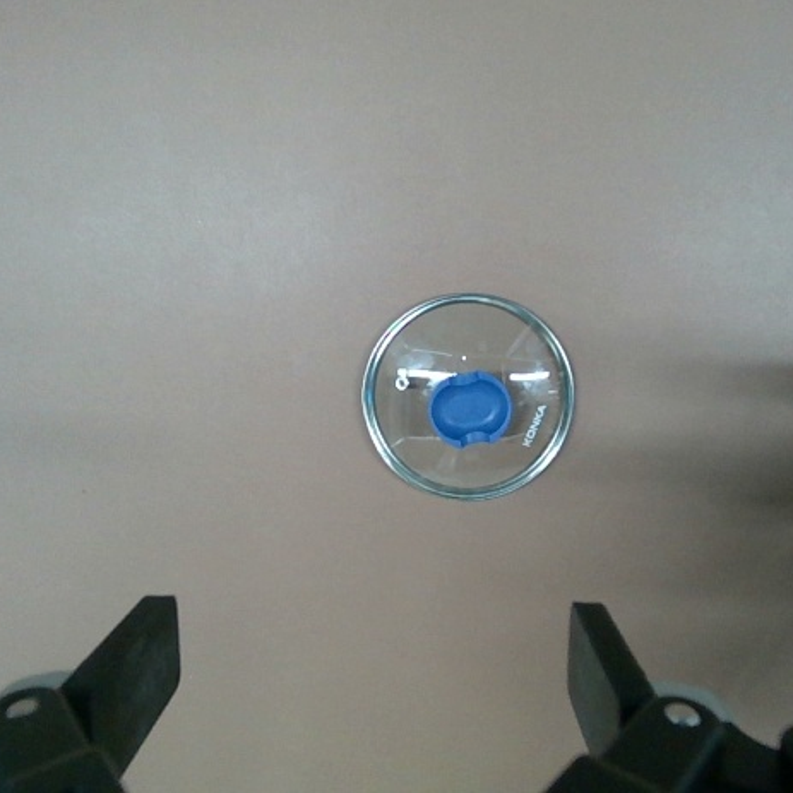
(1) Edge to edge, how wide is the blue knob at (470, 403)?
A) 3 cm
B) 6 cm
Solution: B) 6 cm
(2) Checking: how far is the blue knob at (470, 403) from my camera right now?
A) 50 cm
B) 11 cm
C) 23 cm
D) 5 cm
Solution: A) 50 cm
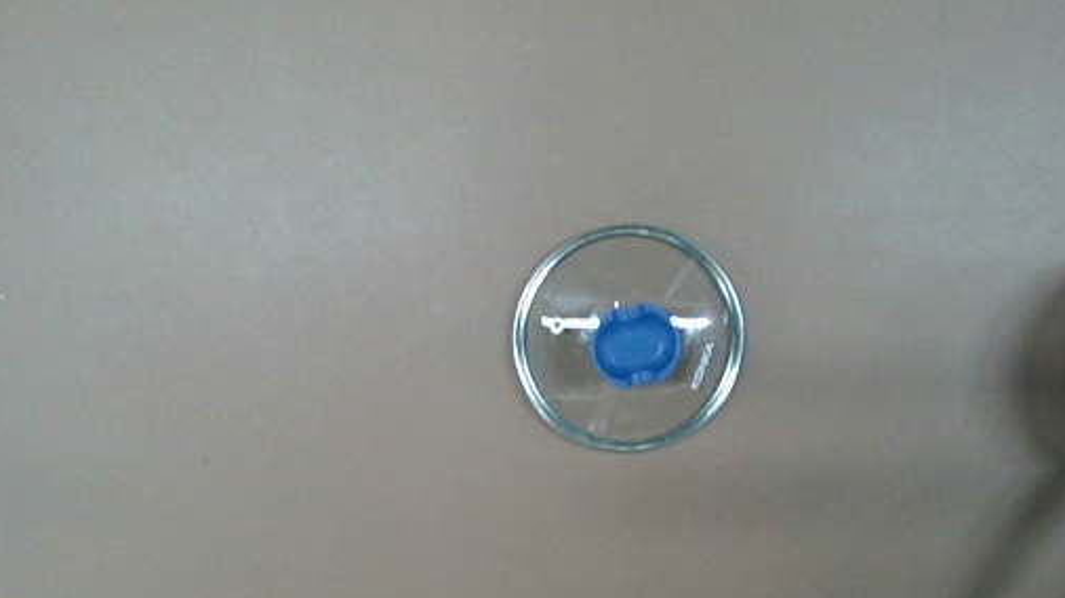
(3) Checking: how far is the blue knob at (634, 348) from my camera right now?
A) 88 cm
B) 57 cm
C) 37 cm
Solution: B) 57 cm
